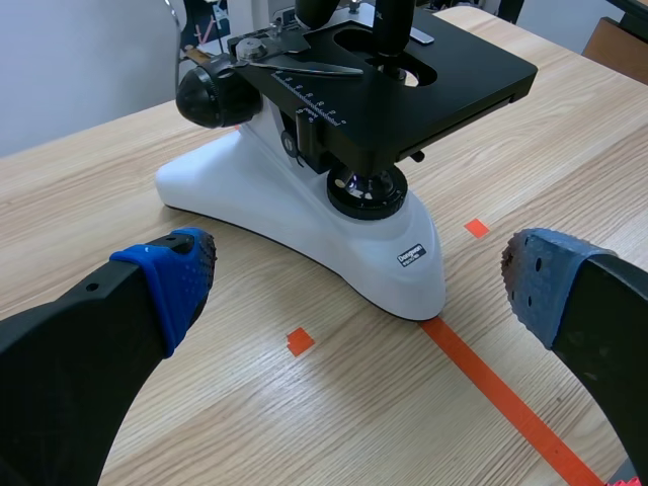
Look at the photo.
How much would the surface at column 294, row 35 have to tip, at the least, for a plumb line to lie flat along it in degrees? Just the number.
90

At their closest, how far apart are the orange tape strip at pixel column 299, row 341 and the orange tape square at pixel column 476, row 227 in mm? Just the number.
195

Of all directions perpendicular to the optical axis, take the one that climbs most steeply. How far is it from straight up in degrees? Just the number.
51

